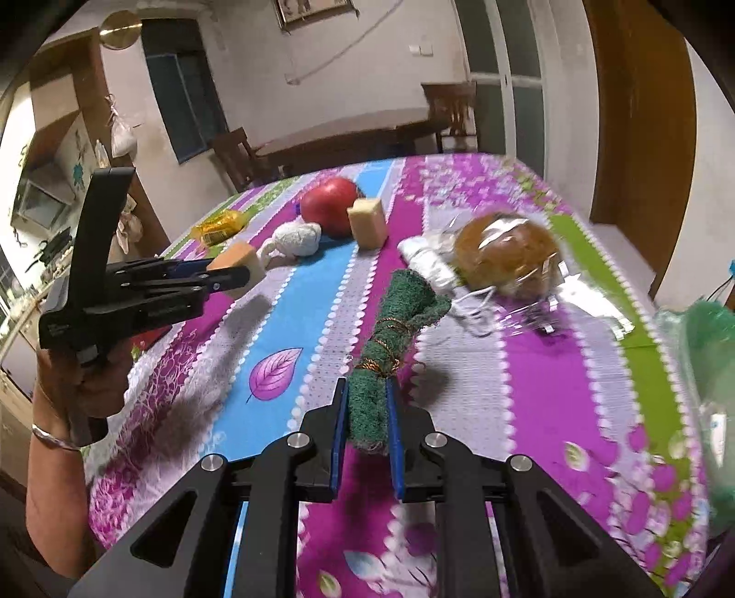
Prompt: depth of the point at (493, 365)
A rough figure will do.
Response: 17 centimeters

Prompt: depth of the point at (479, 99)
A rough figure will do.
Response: 166 centimeters

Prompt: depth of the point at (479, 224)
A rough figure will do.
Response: 23 centimeters

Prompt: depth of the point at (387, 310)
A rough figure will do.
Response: 13 centimeters

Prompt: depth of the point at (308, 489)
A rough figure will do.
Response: 6 centimeters

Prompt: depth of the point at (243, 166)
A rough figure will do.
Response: 184 centimeters

